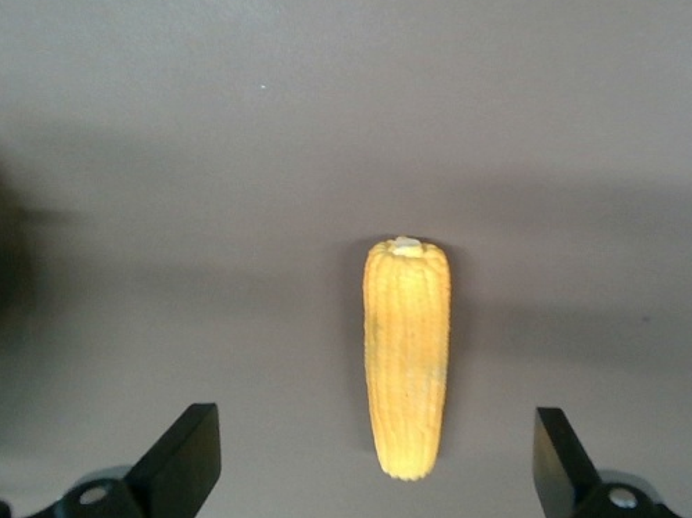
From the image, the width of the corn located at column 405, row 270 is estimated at 1.9 inches.
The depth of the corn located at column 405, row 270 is 11.7 inches.
